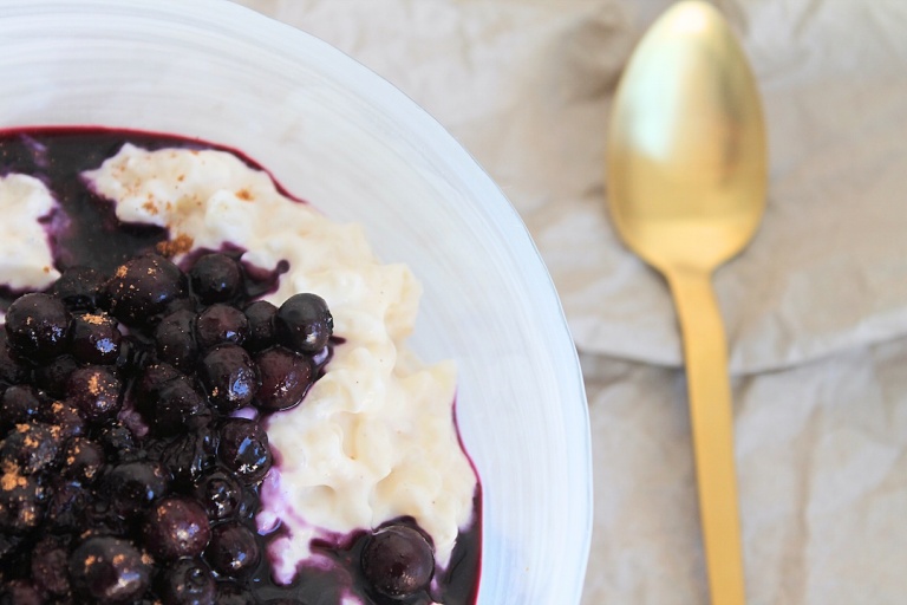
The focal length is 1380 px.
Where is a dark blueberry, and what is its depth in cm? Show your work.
Position in the image: (144, 288)
Edges: (110, 306), (180, 271)
Apparent size = √((180 − 110)² + (306 − 271)²) = 78 px
True size ≈ 1.4 cm
Depth = focal length × true size / apparent size = 1380 × 1.4 / 78 = 24.8 cm
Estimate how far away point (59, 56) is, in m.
0.287
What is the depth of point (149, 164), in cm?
28.2
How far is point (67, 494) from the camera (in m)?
0.235
